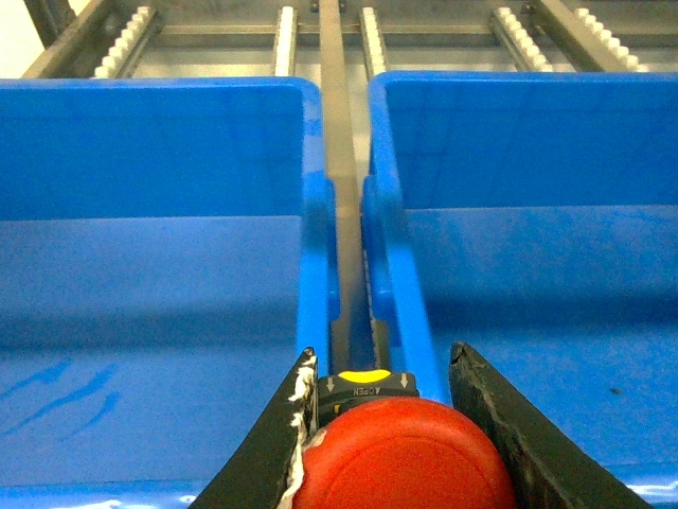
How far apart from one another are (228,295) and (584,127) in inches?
14.73

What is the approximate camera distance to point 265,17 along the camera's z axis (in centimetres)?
88.7

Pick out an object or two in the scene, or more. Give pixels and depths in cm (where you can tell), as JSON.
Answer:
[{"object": "red button", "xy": [396, 460], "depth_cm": 6.5}, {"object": "blue box", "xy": [529, 170], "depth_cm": 44.1}, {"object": "metal bar", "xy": [341, 212]}]

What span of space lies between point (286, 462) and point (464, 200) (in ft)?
1.452

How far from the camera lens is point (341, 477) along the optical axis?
6.3 centimetres

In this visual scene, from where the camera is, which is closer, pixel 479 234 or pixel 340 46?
pixel 479 234

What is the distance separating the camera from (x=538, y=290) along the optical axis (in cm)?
42.8

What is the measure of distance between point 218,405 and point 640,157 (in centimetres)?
47.4

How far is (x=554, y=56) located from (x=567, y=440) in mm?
960

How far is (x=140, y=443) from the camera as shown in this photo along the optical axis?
0.328m

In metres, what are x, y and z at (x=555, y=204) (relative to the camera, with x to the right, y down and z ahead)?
(0.237, -0.072, 0.488)

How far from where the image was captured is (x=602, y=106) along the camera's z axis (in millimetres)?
384

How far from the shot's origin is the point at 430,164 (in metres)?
0.425

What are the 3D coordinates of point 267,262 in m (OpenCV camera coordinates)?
(-0.082, -0.005, 0.433)

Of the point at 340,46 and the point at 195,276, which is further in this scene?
the point at 340,46

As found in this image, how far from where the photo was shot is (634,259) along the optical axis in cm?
45.4

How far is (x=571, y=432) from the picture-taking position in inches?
13.55

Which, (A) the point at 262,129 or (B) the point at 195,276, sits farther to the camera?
(B) the point at 195,276
